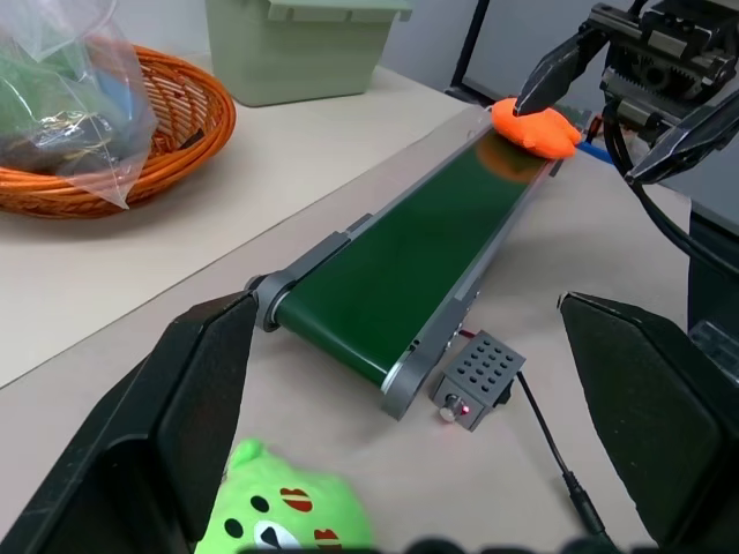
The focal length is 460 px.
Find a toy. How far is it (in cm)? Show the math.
Position in the image: (545, 133)
Endpoints: (493, 106), (574, 146)
Size in pixels = √((574 - 493)² + (146 - 106)²) = 90 px
Real size ≈ 10.8 cm
Depth = focal length · real size / size in pixels = 460 · 10.8 / 90 = 55.2 cm
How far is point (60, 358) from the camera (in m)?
0.29
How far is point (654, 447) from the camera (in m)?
0.07
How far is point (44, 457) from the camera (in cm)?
24.1
